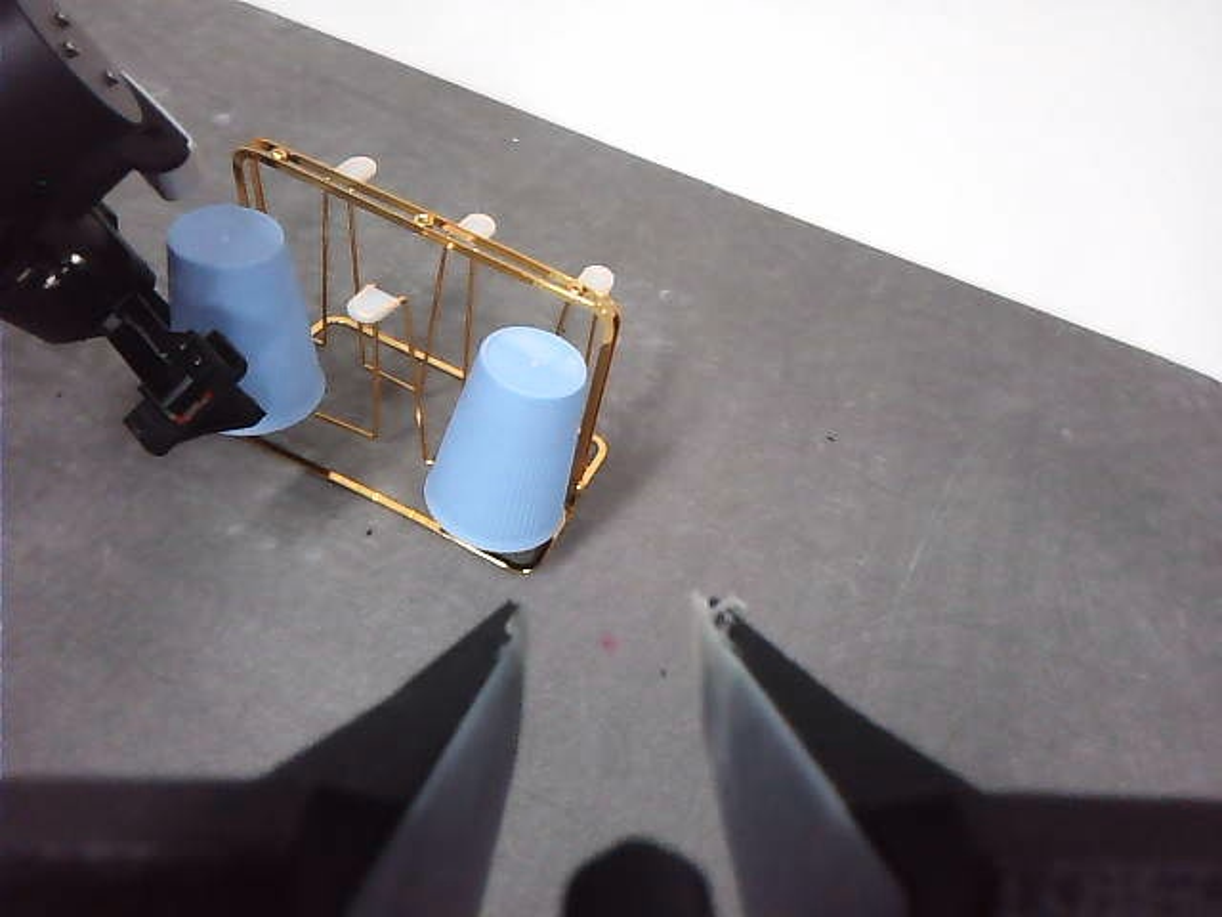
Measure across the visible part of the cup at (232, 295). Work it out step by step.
True size ≈ 12.3 cm
Endpoints: (205, 206), (274, 431)
Apparent size = √((274 − 205)² + (431 − 206)²) = 235 px
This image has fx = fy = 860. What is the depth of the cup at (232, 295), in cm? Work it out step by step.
Distance = focal length × true size / apparent size = 860 × 12.3 / 235 = 45.0 cm
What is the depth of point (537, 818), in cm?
43.1
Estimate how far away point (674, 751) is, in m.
0.469
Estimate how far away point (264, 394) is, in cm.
47.4
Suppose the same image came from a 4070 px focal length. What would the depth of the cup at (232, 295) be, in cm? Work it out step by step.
Distance = focal length × true size / apparent size = 4070 × 12.3 / 235 = 213.0 cm
